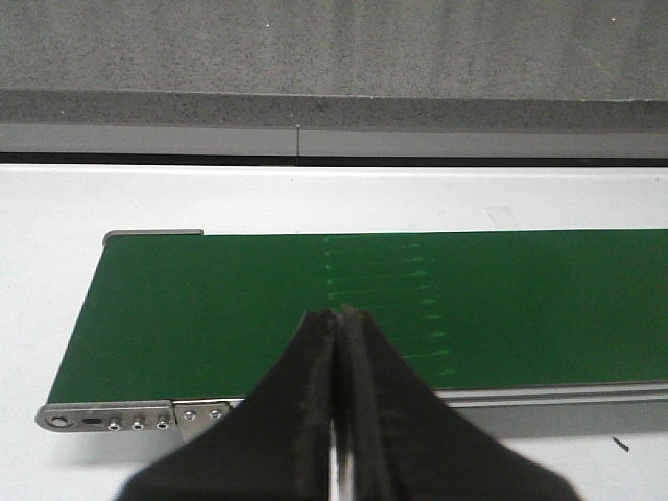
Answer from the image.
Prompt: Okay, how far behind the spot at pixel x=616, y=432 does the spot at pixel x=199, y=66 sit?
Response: 20.3 cm

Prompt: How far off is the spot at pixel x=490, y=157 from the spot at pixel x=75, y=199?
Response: 47.9 cm

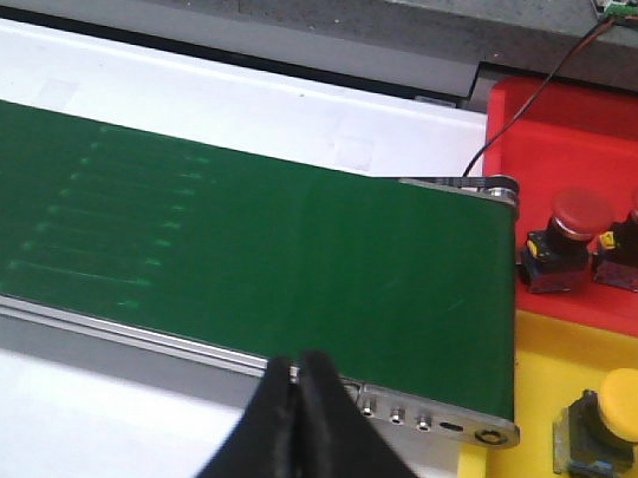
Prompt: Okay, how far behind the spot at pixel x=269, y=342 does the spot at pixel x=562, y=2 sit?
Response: 19.7 cm

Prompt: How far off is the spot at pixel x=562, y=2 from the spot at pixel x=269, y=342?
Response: 39.5 cm

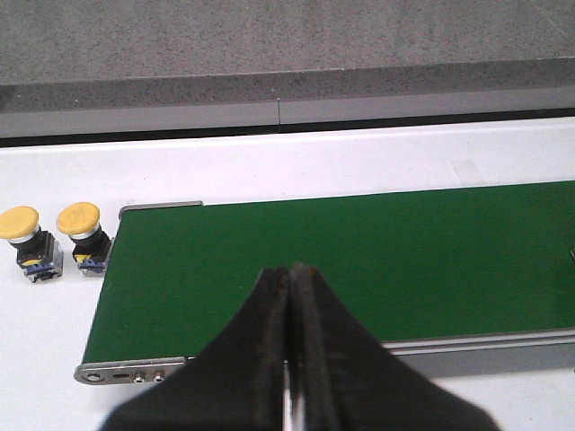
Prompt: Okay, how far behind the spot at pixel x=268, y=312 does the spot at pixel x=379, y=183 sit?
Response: 44.0 cm

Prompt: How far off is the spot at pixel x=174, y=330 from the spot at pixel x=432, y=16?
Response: 54.1 cm

